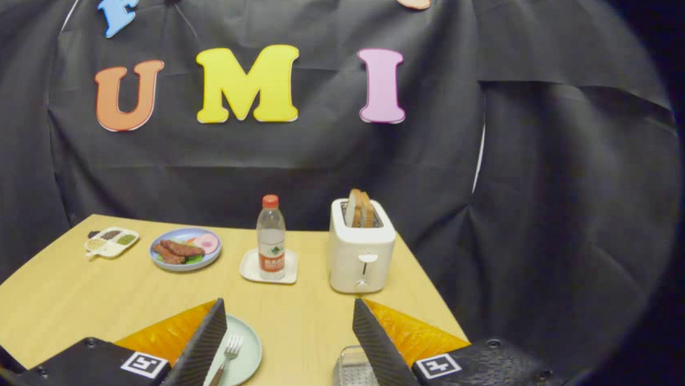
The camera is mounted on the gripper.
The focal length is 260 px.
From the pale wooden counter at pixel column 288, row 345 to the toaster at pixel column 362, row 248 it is 9.7 inches.
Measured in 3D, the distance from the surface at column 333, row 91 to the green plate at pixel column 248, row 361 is 34.7 inches.
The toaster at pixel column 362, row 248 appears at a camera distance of 18.9 inches.
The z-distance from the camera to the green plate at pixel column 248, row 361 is 12.2 inches.
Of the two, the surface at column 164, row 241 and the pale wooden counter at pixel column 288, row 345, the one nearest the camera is the pale wooden counter at pixel column 288, row 345.
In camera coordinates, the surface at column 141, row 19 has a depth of 21.8 inches.
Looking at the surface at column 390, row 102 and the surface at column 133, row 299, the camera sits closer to the surface at column 133, row 299.
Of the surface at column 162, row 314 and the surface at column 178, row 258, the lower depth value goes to the surface at column 162, row 314.
